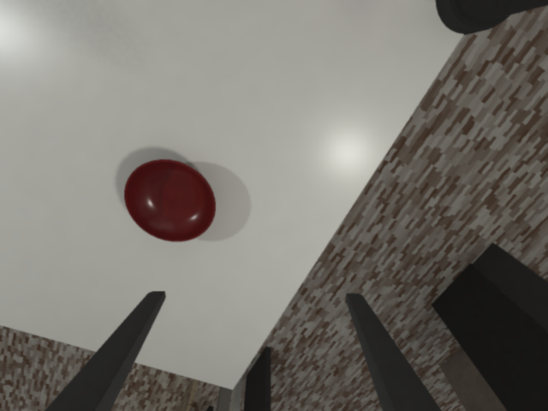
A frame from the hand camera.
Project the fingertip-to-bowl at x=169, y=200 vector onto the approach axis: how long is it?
27.1 cm

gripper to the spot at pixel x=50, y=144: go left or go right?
left

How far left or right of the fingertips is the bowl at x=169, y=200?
left by 14.1 cm

